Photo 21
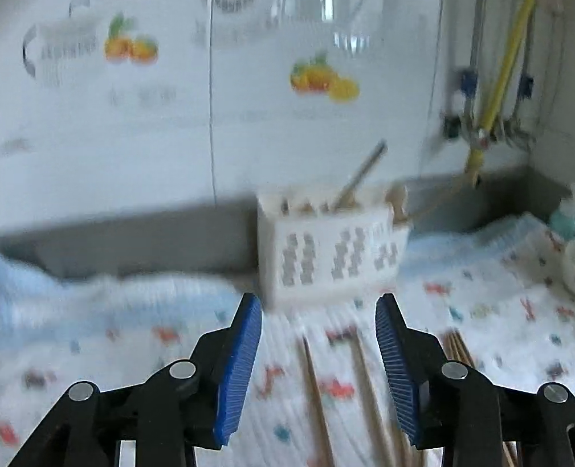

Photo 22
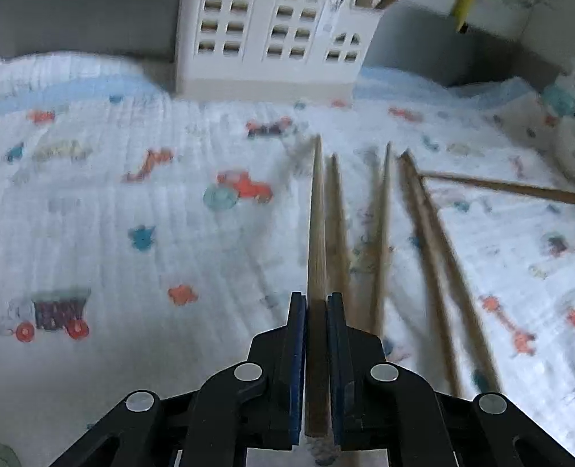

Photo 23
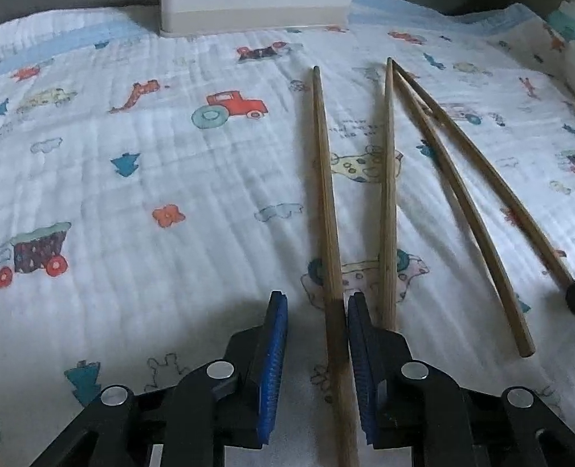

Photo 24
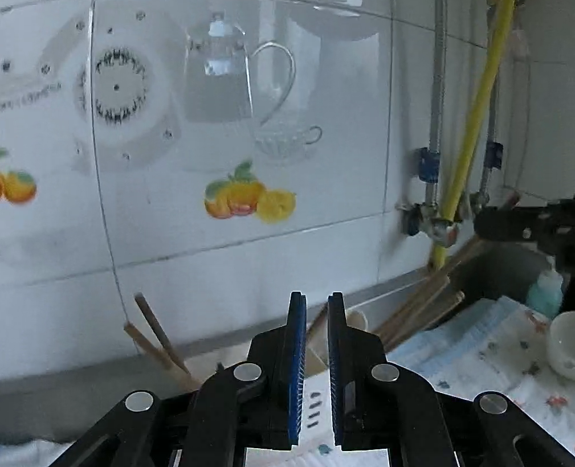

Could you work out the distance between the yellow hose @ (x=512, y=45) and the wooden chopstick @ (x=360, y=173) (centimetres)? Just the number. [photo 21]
33.1

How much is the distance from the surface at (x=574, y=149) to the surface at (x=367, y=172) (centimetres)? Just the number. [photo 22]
32.4

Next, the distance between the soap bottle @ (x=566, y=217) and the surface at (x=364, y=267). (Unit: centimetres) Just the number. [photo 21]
42.3

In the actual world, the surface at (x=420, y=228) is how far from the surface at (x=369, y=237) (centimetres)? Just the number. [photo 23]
2.8

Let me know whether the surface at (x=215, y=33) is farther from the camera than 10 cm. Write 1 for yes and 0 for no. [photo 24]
1

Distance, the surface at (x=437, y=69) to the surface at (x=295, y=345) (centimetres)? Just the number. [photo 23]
27.7

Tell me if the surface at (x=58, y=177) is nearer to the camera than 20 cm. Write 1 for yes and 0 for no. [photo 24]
0

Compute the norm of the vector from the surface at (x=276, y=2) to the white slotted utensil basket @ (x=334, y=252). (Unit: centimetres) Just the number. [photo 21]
30.6

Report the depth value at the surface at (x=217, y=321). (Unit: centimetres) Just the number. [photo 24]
38.3

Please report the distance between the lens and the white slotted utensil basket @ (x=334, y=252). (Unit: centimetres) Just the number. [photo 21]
40.3

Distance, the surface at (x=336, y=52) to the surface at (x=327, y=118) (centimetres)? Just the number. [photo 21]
9.0

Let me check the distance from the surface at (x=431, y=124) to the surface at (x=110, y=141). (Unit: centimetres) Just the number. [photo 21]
46.7

